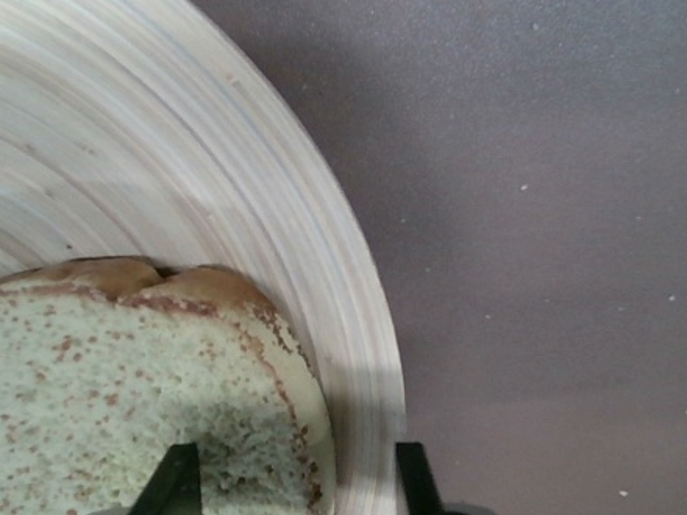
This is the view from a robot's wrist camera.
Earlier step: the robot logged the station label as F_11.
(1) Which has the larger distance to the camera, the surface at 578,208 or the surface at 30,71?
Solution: surface at 578,208
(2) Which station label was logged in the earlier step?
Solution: Station label F_11
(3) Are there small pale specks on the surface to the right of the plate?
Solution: Yes, there are a few small pale specks on that surface.
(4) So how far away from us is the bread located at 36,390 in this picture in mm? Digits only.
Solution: 150
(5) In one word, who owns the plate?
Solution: Unknown
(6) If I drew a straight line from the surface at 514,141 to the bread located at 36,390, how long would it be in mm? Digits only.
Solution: 149
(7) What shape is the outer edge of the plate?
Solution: The visible outer edge of the plate is curved, like part of a circle.
